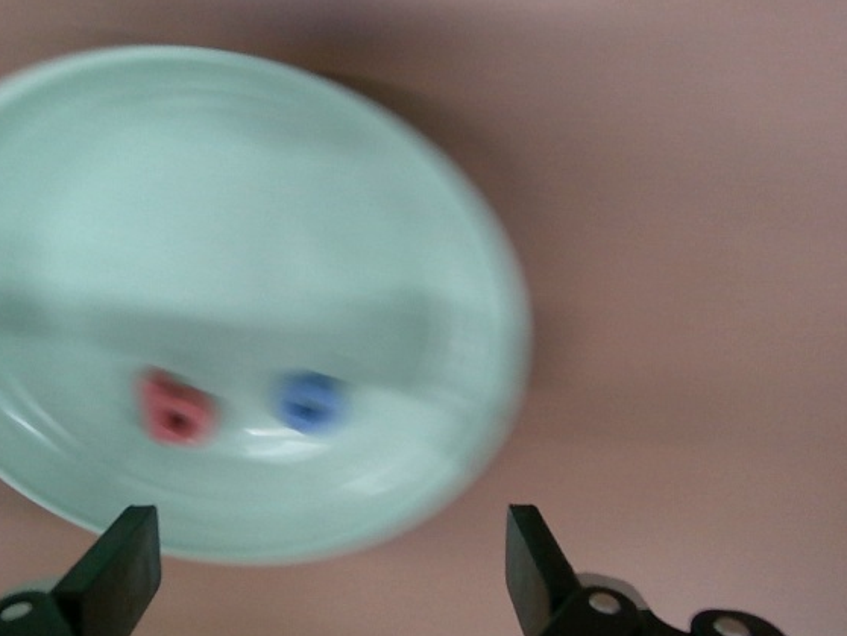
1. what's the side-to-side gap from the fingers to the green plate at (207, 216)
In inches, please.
For the green plate at (207, 216): 1.8 in left.
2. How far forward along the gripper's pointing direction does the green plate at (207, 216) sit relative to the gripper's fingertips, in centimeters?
The green plate at (207, 216): 3.9 cm.
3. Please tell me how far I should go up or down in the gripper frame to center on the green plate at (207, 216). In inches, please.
Shift 3.4 in up.
